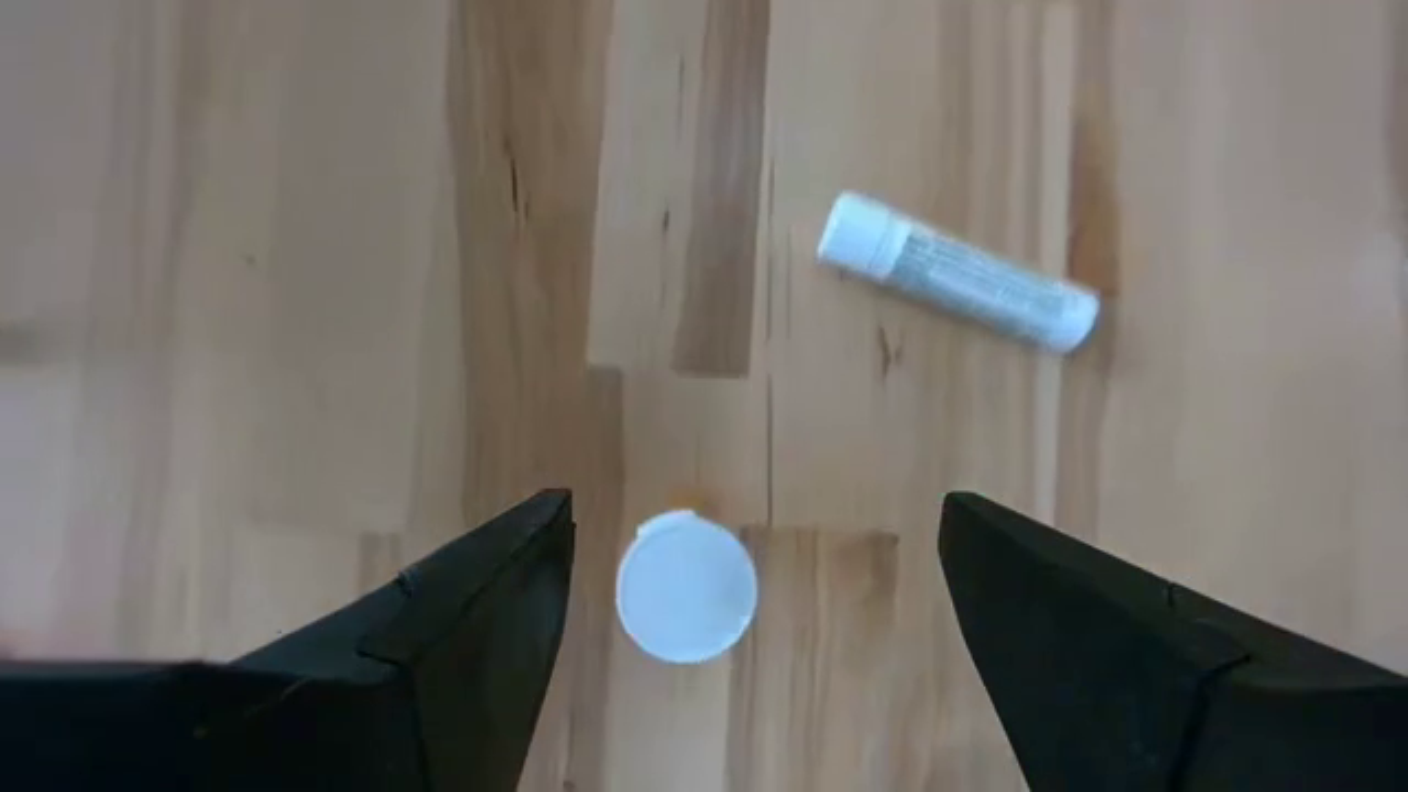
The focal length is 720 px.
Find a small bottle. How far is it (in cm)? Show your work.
Position in the image: (883, 245)
Edges: (827, 221), (1091, 332)
Apparent size = √((1091 - 827)² + (332 - 221)²) = 286 px
True size ≈ 7.4 cm
Distance = focal length × true size / apparent size = 720 × 7.4 / 286 = 18.6 cm
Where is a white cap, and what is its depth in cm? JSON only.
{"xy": [711, 570], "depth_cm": 13.2}
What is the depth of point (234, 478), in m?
0.19
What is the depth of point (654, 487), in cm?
19.5
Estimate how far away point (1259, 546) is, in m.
0.21
